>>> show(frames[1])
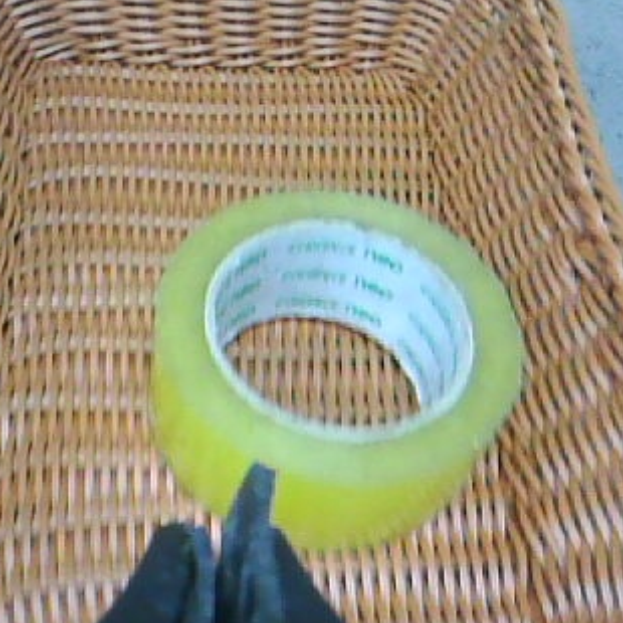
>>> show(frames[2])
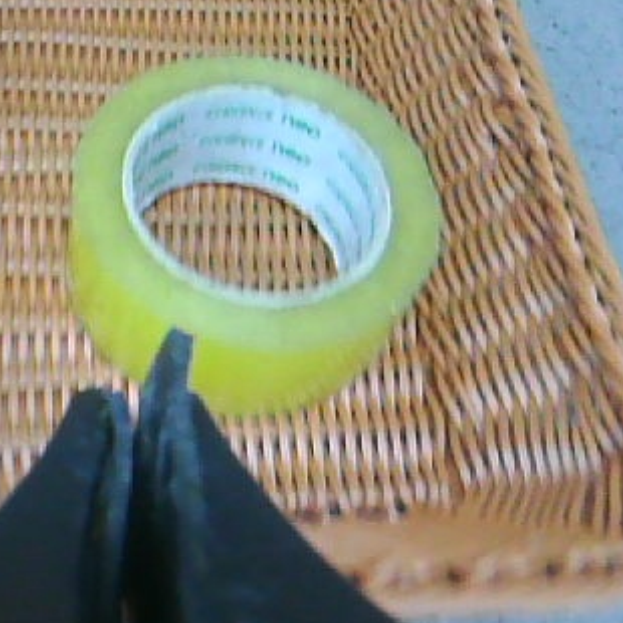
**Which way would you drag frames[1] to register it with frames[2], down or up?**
up

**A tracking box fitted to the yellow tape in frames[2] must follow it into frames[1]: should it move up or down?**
down

